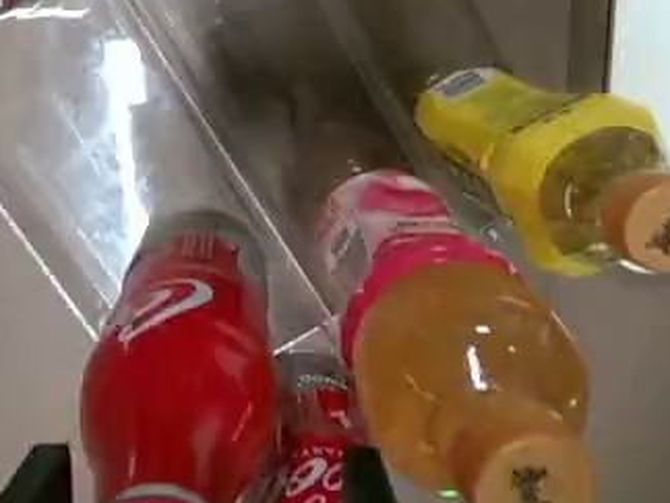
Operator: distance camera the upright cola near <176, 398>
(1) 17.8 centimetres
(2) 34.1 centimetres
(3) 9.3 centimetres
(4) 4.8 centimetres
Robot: (1) 17.8 centimetres
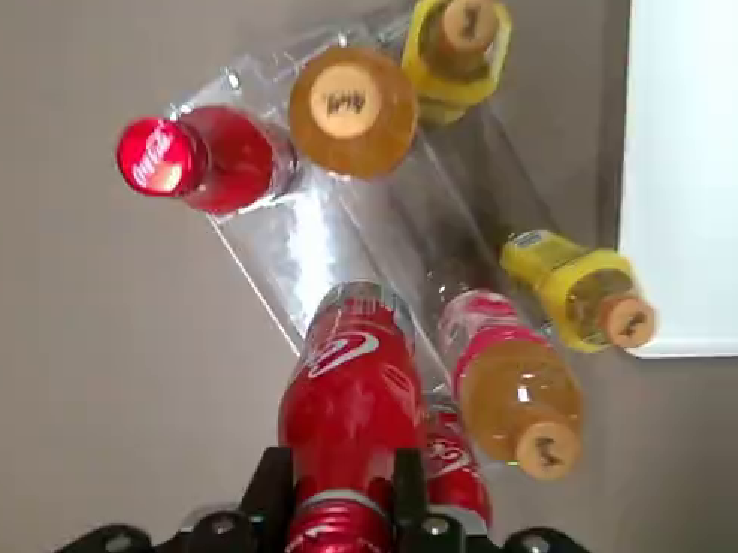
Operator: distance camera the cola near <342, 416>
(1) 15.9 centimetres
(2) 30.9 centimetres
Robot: (1) 15.9 centimetres
